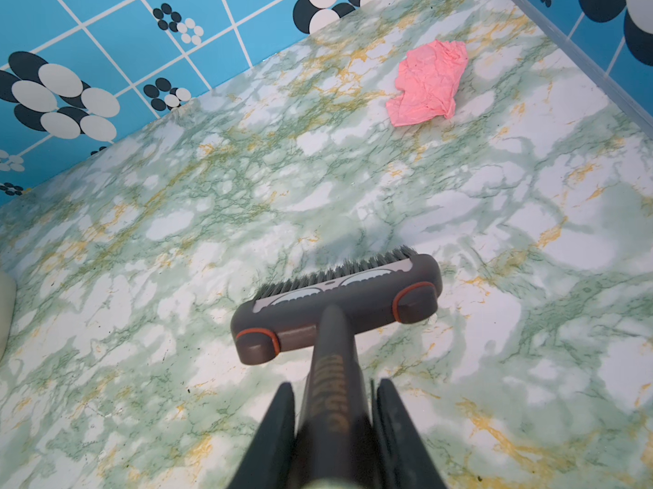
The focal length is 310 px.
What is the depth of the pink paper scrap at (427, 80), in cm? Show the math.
Real size ≈ 10.1 cm
Endpoints: (416, 124), (438, 40)
Size in pixels = sqrt((438 - 416)^2 + (124 - 40)^2) = 87 px
Depth = focal length * real size / size in pixels = 310 * 10.1 / 87 = 36.0 cm
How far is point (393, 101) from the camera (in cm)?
40.0
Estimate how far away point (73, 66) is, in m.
0.489
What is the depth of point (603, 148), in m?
0.294
